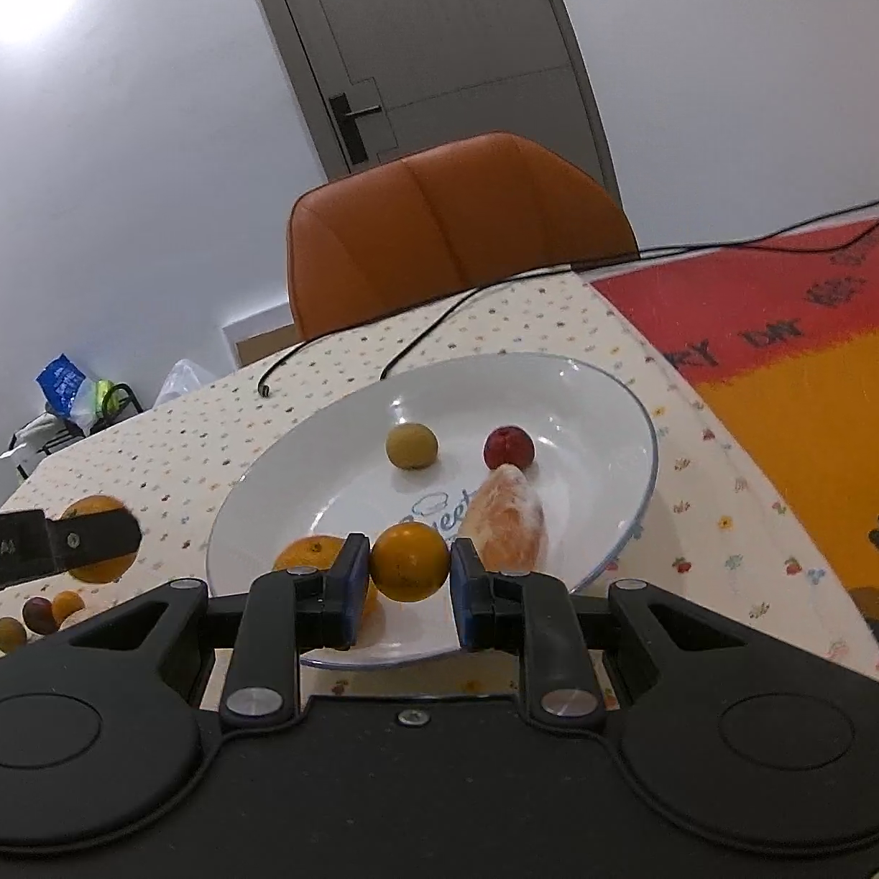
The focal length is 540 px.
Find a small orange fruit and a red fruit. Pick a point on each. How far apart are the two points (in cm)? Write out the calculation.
Small orange fruit: at (407, 555), depth ≈ 12.9 cm
Red fruit: at (507, 445), depth ≈ 25.9 cm
Offset across the image ≈ 5.1 cm
Depth offset = 25.9 - 12.9 = 13.0 cm
Straight-line distance = √(offset across the image² + depth offset²) = √(5.1² + 13.0²) = 14.0 cm
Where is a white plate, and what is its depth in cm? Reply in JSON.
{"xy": [328, 478], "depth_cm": 30.1}
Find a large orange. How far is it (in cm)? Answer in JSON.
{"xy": [316, 549], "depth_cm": 20.4}
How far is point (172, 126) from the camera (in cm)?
144.5
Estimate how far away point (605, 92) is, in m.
1.342
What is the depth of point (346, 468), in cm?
30.6
